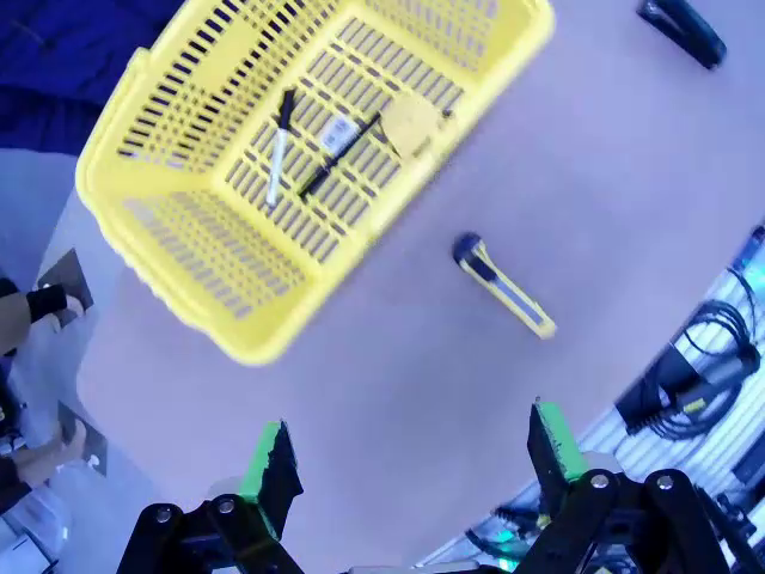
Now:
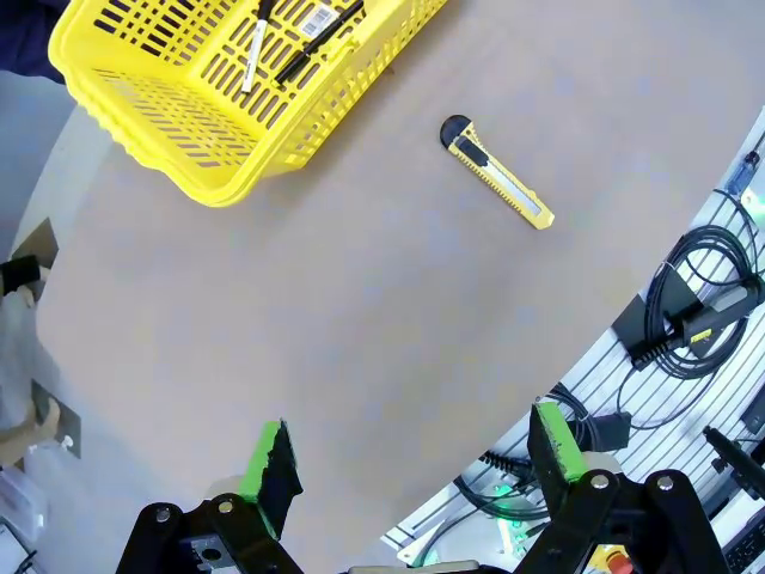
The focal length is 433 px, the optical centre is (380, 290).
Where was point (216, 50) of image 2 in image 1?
[238, 155]
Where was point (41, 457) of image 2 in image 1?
[67, 475]
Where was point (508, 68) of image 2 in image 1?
[518, 183]
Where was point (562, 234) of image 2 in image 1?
[561, 339]
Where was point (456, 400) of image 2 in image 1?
[461, 475]
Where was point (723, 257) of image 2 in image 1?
[722, 329]
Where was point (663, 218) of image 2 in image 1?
[658, 319]
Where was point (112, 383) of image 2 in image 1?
[154, 446]
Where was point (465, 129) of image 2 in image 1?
[475, 247]
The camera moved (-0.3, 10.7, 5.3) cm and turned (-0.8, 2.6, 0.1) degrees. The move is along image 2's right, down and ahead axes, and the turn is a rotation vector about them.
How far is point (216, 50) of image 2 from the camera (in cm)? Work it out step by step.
Same point in image 1: (238, 155)
Lens distortion: too large to triangulate
Depth ≈ 41.7 cm
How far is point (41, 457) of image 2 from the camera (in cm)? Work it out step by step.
Same point in image 1: (67, 475)
Lens distortion: too large to triangulate
Depth ≈ 172.7 cm
